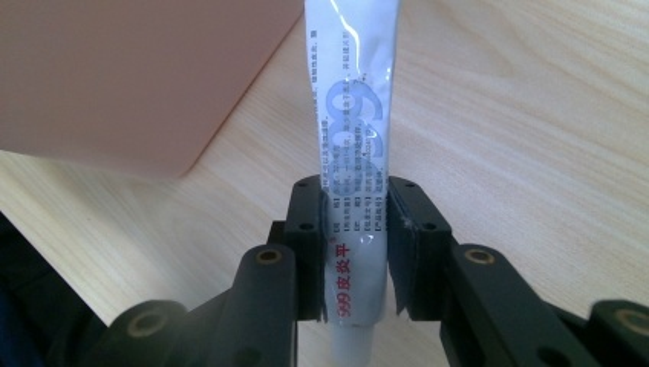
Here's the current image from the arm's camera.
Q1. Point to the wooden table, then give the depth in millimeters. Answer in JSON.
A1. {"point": [519, 115], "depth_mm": 163}

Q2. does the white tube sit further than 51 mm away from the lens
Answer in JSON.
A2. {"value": true}

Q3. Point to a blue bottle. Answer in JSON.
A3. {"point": null}

